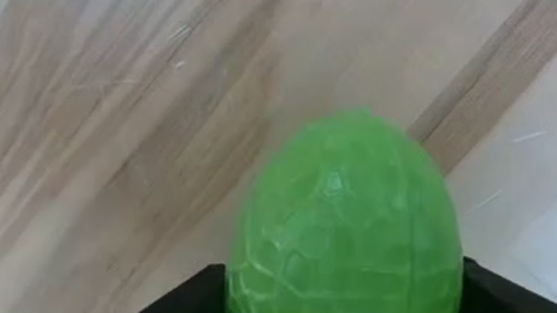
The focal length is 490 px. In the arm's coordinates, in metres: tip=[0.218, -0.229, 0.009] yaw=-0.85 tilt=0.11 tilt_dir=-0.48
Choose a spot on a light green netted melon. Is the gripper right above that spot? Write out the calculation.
Light green netted melon: pixel (343, 279)
Going straight down, the gripper lands at: (335, 284)
Offset right in the picture ≈ -0.003 m
Offset up in the picture ≈ 0.015 m
Picture right, in the arm's axes = (cos(yaw), sin(yaw)) = (cos(-0.85), sin(-0.85)) = (0.660, -0.751)
Picture up, in the arm's axes = (-sin(yaw), cos(yaw)) = (0.751, 0.660)
Move = offset right × picture right + offset up × picture up = -0.003 × (0.660, -0.751) + 0.015 × (0.751, 0.660) = (0.009, 0.012) m
New position = tip + move = (0.218, -0.229) + (0.009, 0.012) = (0.227, -0.217) m
Distance to move = √(0.009² + 0.012²) = 0.015 m
Lined up (within 0.02 m)? 0.015 < 0.02, so yes
